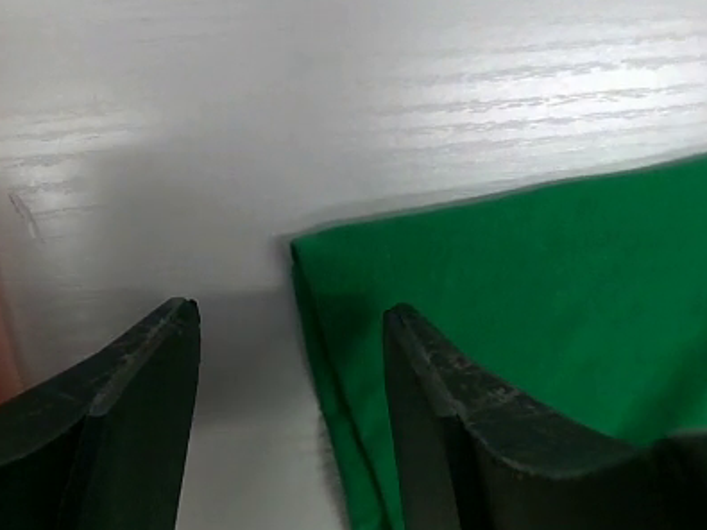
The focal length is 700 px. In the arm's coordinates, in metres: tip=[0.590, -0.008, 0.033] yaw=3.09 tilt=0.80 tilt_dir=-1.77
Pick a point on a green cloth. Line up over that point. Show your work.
Green cloth: pixel (704, 290)
Where the gripper would land: (285, 300)
Gap right in the image ≈ 0.103 m
Gap up in the image ≈ -0.001 m
Image right, in the arm's axes = (cos(yaw), sin(yaw)) = (cos(3.09), sin(3.09)) = (-0.999, 0.052)
Image up, in the arm's axes = (-sin(yaw), cos(yaw)) = (-0.052, -0.999)
Move = gap right × image right + gap up × image up = 0.103 × (-0.999, 0.052) + (-0.001) × (-0.052, -0.999) = (-0.103, 0.006) m
New position = tip + move = (0.590, -0.008) + (-0.103, 0.006) = (0.487, -0.002) m
Length of the move = √((-0.103)² + 0.006²) = 0.103 m
Already lined up (within 0.02 m)? 0.103 ≥ 0.02, so no
